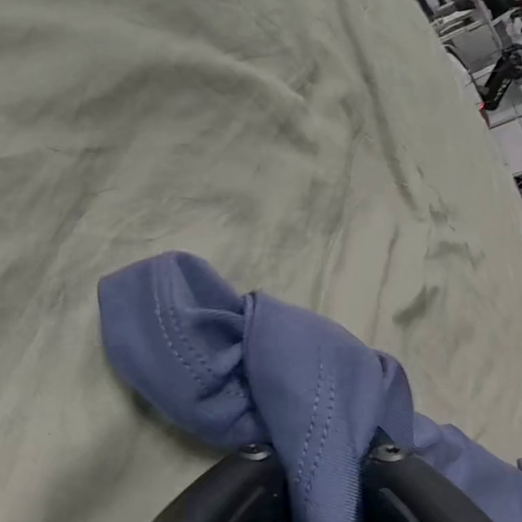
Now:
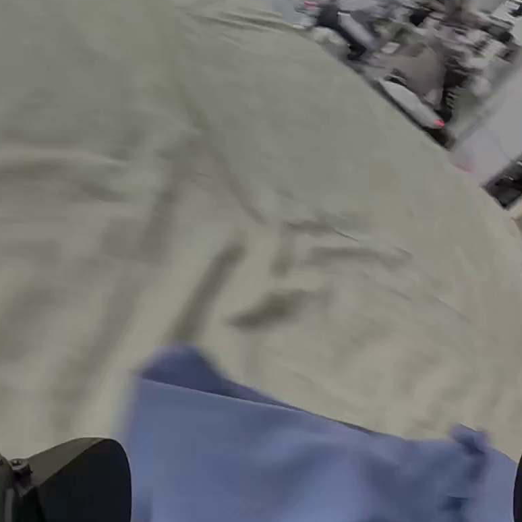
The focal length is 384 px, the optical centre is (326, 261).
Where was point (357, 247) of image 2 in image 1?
[458, 242]
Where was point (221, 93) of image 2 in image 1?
[369, 41]
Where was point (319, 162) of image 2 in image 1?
[434, 142]
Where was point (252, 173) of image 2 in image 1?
[399, 145]
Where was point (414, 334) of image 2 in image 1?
[483, 338]
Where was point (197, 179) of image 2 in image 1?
[367, 142]
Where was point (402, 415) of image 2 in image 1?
[474, 417]
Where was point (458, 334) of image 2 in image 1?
[503, 341]
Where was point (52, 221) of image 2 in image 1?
[252, 165]
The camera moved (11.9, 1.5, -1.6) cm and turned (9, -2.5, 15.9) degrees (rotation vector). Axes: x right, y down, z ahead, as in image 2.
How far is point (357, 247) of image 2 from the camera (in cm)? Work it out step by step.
In image 1: (458, 242)
Lens distortion: too large to triangulate
Estimated depth ~ 39.0 cm
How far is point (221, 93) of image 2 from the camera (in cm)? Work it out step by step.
In image 1: (369, 41)
Lens distortion: too large to triangulate
Estimated depth ~ 38.4 cm
